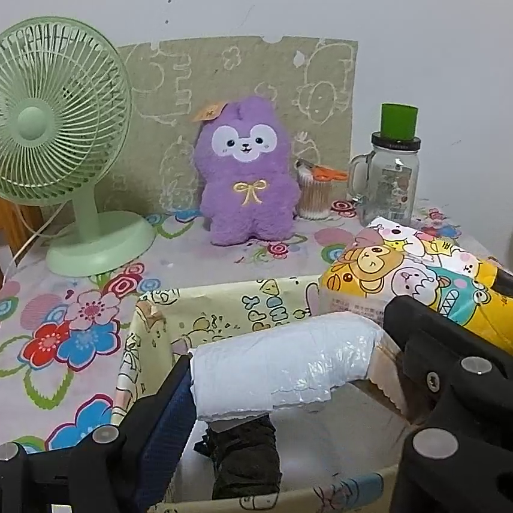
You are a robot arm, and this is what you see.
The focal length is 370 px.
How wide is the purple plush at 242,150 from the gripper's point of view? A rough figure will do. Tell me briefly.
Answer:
Somewhere near 123 millimetres.
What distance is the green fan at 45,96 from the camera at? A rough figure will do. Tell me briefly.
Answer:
266 millimetres from the camera.
